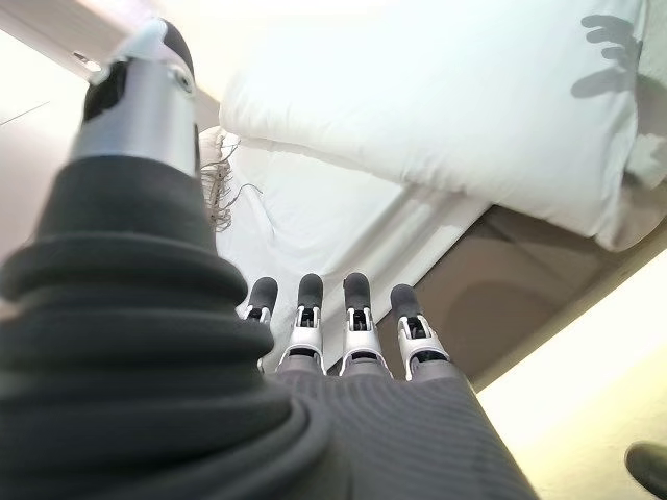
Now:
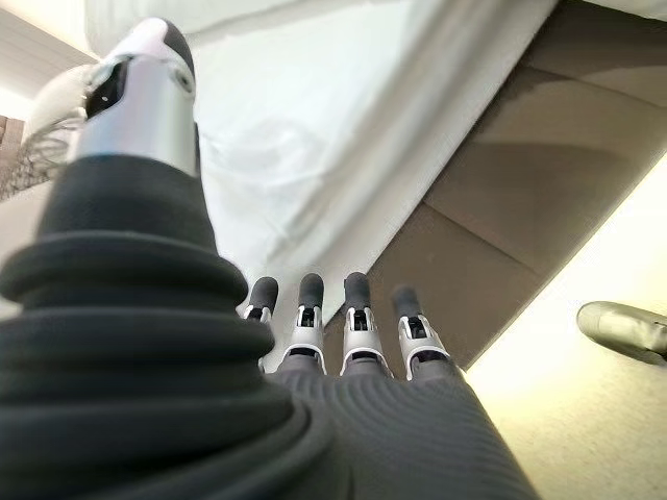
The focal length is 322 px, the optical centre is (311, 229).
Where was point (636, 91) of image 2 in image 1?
[548, 264]
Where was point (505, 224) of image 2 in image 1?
[447, 336]
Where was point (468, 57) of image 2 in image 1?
[430, 217]
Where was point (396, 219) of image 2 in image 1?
[379, 311]
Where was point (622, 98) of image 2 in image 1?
[538, 267]
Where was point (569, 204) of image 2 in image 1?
[489, 335]
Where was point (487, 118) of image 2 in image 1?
[449, 255]
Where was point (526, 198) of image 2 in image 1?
[464, 321]
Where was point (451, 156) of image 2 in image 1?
[423, 275]
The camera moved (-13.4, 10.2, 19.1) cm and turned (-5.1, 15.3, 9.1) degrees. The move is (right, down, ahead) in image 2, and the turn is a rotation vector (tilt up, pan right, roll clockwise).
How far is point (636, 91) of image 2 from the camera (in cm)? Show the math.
In image 1: (548, 264)
Lens distortion: too large to triangulate
Depth ~ 33.7 cm
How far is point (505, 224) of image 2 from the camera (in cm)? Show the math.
In image 1: (447, 336)
Lens distortion: small
Corrected for the turn = (447, 336) rotated by (5.1, -15.3, -9.1) degrees = (364, 284)
Shift in x = 364 - 505 = -141 px
Pixels from centre = 364 - 311 = 53 px
Depth = (focal length * move right - pixels from centre * move ahead) / shift = (322 * (-13.4) - 53 * 19.1) / (-141) = (-4314.8 - 1012.3) / (-141) = -5327.1 / (-141) = 37.8 cm
